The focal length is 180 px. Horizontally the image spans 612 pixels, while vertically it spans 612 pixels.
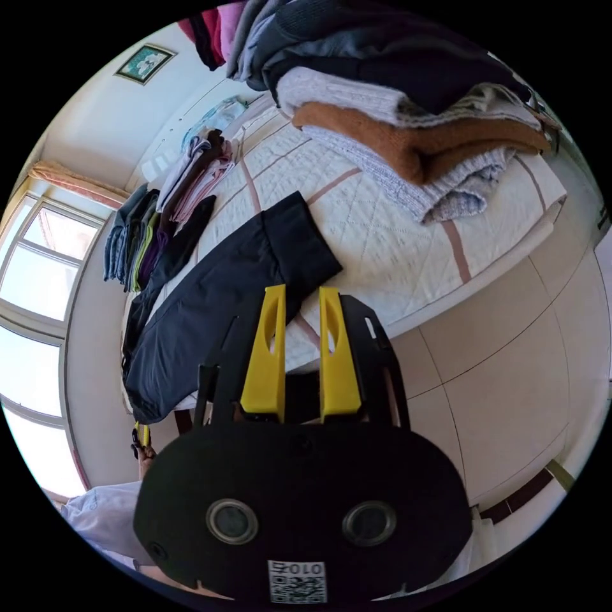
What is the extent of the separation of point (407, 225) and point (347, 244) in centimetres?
6.2

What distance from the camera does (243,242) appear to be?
232mm

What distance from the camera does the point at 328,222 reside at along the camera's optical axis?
17.9cm

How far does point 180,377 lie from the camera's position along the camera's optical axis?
0.316 metres

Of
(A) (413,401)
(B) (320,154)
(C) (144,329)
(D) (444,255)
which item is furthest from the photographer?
(A) (413,401)

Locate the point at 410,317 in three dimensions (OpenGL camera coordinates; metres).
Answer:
(0.121, -0.005, -0.182)

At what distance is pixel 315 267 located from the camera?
7.02 inches

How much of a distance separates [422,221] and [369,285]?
8.2 cm

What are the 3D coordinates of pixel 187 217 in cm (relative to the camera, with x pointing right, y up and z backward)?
(-38.8, 31.9, -46.8)

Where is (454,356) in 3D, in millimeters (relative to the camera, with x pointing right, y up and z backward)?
(575, -162, -530)

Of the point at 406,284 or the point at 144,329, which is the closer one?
the point at 406,284

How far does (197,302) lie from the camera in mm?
282

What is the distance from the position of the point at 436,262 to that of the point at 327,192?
0.476 feet

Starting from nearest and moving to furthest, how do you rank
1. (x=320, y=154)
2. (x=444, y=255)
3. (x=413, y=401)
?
(x=444, y=255), (x=320, y=154), (x=413, y=401)

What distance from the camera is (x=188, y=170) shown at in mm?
328

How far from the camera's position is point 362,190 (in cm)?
16.2

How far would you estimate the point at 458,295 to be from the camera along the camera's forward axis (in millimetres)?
160

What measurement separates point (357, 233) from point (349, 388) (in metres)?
0.151

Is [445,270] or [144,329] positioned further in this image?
[144,329]

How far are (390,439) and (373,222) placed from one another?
0.175 m

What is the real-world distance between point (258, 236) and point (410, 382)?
0.713 metres

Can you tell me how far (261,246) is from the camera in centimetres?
21.7

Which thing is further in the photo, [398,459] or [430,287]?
[430,287]
